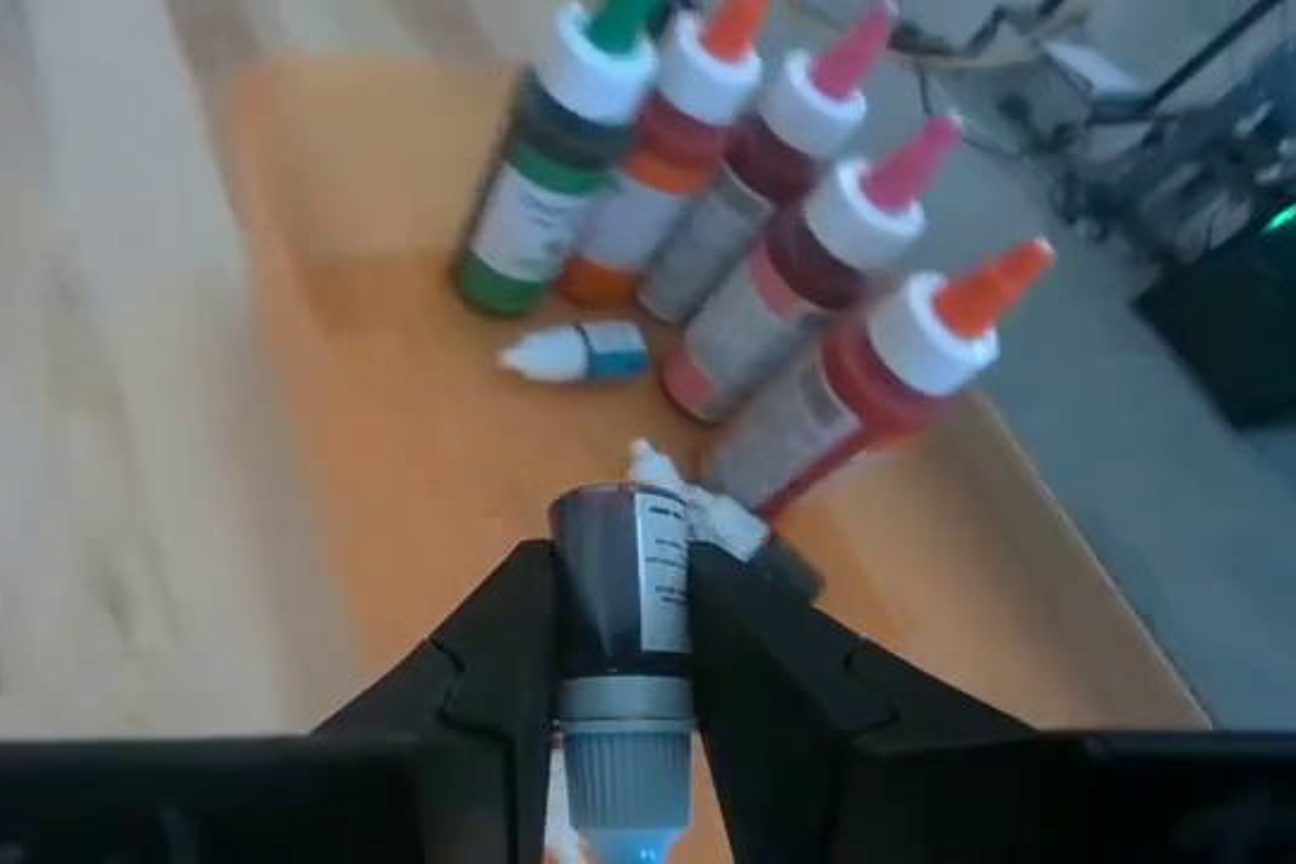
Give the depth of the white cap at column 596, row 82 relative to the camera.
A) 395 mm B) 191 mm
B
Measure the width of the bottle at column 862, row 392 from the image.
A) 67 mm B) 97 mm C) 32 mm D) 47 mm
C
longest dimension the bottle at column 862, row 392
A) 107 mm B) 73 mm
A
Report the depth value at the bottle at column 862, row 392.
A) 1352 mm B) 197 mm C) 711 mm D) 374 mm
B
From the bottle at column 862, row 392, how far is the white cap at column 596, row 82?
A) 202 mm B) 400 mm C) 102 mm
C
